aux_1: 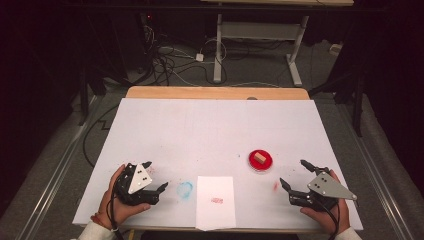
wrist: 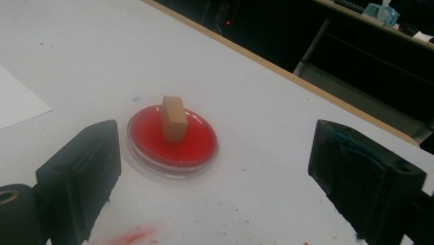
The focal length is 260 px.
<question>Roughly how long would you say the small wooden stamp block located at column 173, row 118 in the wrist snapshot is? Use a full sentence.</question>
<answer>Along its longest axis, the small wooden stamp block located at column 173, row 118 in the wrist snapshot measures 1.5 inches.</answer>
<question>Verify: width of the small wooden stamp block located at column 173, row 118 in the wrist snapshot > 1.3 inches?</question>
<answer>No</answer>
